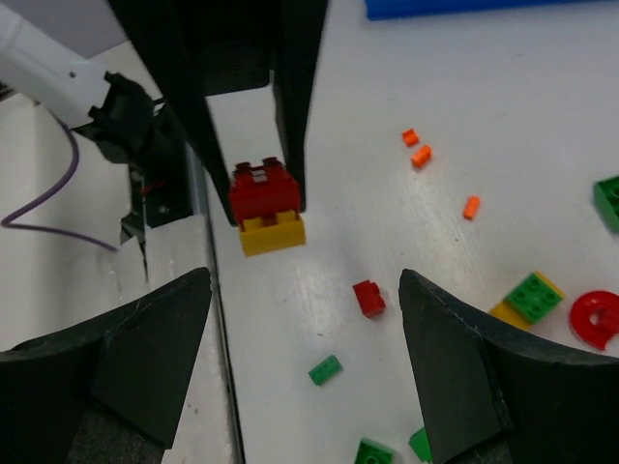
**Would the gripper have to move left or right to meet the green brick @ 330,366?**
right

**Guess how far the yellow brick @ 288,234 is from the lens. Give it in m.**
0.186

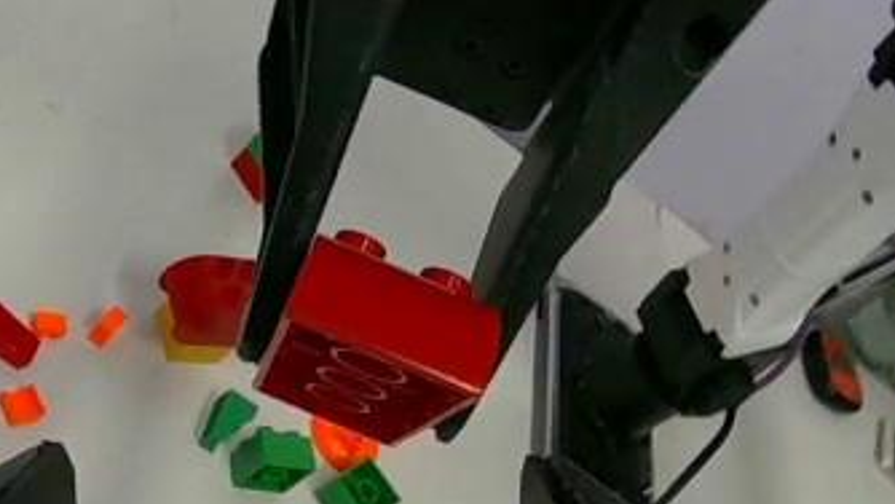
**Would the gripper have to move left or right to meet the green brick @ 357,499?**
right

**Guess how far the green brick @ 357,499 is from the lens. Give it in m.**
0.562

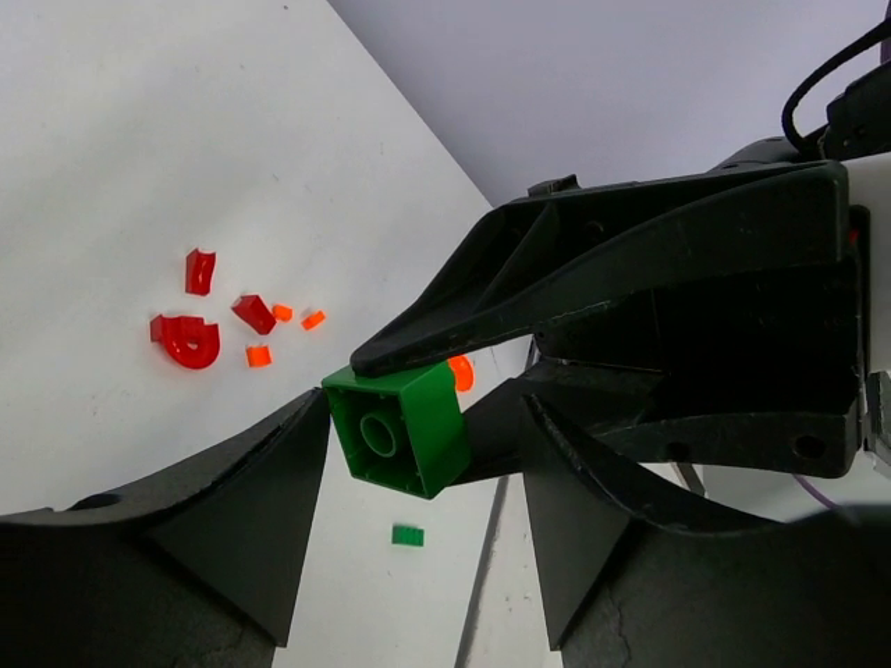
**Guess how far the green lego brick @ 400,427 is from the lens. Give it in m.**
0.142

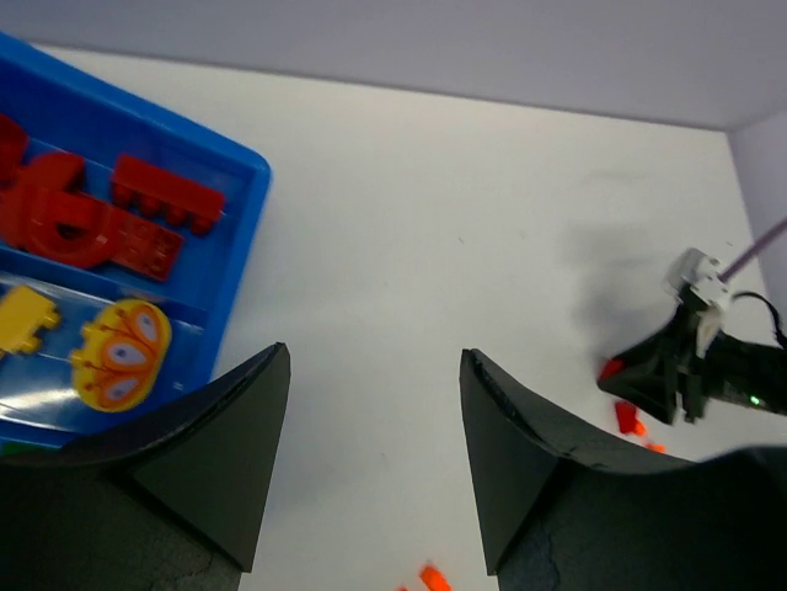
**Guess how far the blue bin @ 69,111 is from the lens. Give it in m.**
0.252

